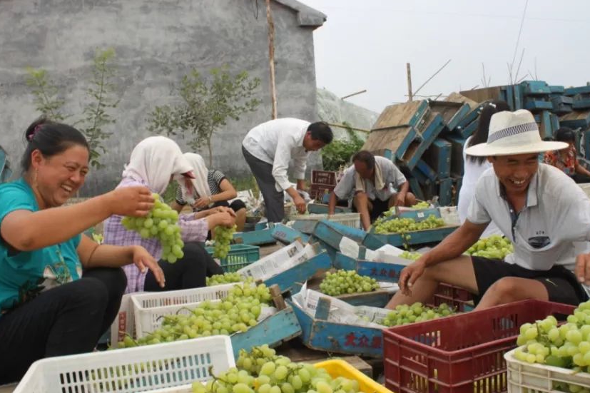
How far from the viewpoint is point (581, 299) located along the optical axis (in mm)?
3089

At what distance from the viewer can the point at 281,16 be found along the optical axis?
48.8 ft

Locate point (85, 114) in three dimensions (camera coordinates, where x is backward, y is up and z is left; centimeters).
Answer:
(-1377, 181, 460)

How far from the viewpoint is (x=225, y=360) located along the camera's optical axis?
2452 mm

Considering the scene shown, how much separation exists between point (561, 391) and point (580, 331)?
0.65 feet

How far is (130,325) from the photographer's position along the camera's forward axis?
11.8 ft

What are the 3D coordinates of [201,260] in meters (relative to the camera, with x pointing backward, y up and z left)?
(-3.94, -0.41, 0.59)

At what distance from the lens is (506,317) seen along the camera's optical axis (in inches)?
107

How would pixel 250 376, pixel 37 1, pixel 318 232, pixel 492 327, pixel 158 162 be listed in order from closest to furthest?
pixel 250 376, pixel 492 327, pixel 158 162, pixel 318 232, pixel 37 1

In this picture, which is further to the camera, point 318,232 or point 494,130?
point 318,232

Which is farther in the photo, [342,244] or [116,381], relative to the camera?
[342,244]

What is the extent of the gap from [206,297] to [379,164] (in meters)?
4.57

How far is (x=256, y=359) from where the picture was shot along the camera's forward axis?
1.90 meters

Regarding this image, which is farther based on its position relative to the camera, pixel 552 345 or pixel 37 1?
pixel 37 1

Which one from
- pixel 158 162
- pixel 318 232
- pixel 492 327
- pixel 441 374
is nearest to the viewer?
pixel 441 374

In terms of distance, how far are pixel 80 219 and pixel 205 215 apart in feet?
9.19

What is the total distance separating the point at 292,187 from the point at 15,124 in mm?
8707

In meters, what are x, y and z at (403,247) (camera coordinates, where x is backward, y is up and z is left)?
(-5.92, -0.50, -1.05)

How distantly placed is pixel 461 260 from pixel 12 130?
12.3 m

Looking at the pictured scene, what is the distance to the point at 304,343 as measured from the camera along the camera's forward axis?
3.26 meters

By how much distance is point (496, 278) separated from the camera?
3242 millimetres

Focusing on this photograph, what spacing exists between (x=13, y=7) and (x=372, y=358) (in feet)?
41.9

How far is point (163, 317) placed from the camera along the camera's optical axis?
10.9 feet
